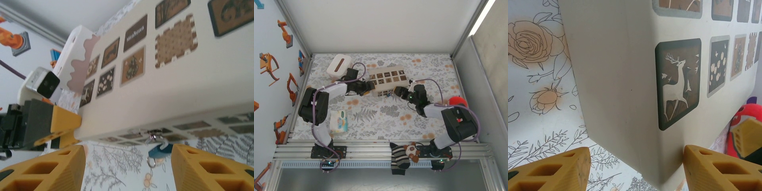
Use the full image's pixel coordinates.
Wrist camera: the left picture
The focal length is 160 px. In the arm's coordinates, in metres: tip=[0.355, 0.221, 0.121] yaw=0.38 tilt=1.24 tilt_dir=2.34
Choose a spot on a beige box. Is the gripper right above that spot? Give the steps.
Beige box: at (166, 91)
Spot straight below the gripper: (153, 158)
Gap right in the image: about 0.020 m
Gap up in the image: about 0.044 m
Image right, in the arm's axes = (cos(yaw), sin(yaw)) = (cos(0.38), sin(0.38)) = (0.929, 0.371)
Image up, in the arm's axes = (-sin(yaw), cos(yaw)) = (-0.371, 0.929)
Move = gap right * image right + gap up * image up = 0.020 * (0.929, 0.371) + 0.044 * (-0.371, 0.929) = (0.002, 0.048) m
Target = tip + move = (0.355, 0.221) + (0.002, 0.048) = (0.357, 0.269) m
Length of the move = sqrt(0.002^2 + 0.048^2) = 0.048 m
Lined up (within 0.02 m)? 0.048 >= 0.02, so no
